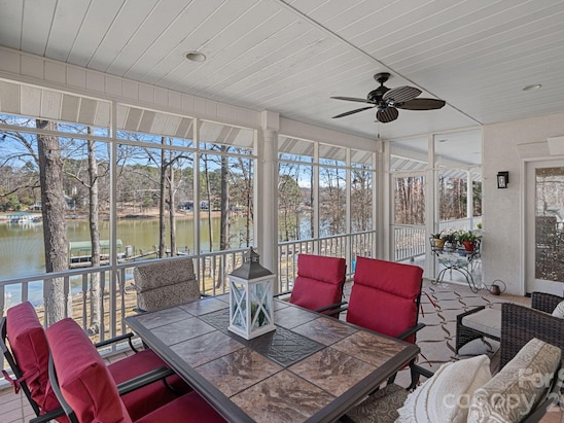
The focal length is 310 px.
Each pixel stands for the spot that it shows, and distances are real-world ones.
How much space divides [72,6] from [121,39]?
441 millimetres

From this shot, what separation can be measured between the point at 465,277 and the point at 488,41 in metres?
4.46

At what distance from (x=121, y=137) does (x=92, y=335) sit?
222 centimetres

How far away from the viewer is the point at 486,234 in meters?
5.23

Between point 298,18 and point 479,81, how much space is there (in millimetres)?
2333

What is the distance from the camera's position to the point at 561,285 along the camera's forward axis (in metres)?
4.58

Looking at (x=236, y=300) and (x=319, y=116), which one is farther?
(x=319, y=116)

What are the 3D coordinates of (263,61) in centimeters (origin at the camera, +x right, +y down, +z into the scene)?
(-17, -142, 290)

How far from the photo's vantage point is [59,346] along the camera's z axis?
117 cm

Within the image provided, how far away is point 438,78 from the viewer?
10.5ft

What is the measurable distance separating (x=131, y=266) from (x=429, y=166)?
17.7 ft

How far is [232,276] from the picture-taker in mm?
1941

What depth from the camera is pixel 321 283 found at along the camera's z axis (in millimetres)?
2749

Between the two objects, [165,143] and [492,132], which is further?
[492,132]

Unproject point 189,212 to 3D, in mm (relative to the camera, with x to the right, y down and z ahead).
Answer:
(-1198, 13, 4074)

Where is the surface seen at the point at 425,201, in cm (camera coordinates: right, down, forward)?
(290, -21, 607)

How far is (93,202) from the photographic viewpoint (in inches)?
137

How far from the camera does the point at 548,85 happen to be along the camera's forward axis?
11.2ft

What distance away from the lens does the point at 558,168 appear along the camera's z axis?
4.55 meters

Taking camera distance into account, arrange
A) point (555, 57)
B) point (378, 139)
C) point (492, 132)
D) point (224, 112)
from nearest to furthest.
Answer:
point (555, 57) → point (224, 112) → point (492, 132) → point (378, 139)

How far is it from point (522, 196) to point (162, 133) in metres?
5.50

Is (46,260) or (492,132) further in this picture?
(492,132)

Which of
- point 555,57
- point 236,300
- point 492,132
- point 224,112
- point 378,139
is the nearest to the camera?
point 236,300
